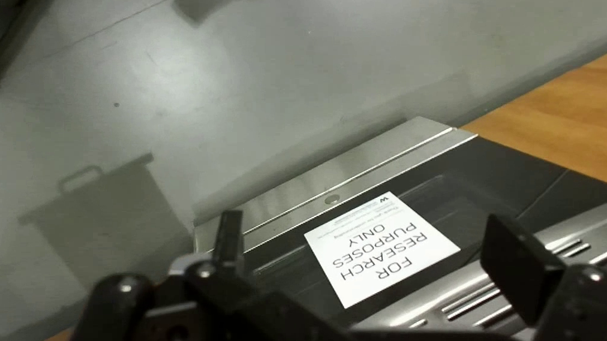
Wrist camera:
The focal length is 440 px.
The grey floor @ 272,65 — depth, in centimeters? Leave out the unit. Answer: 125.5
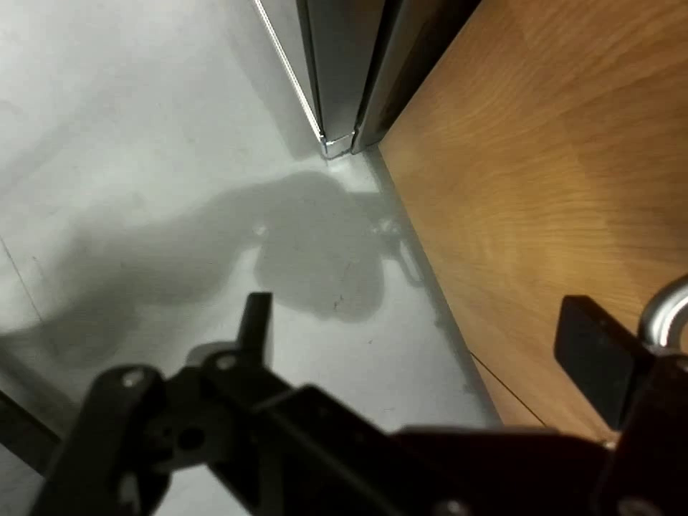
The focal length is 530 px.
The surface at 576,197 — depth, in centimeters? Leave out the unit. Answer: 25.0
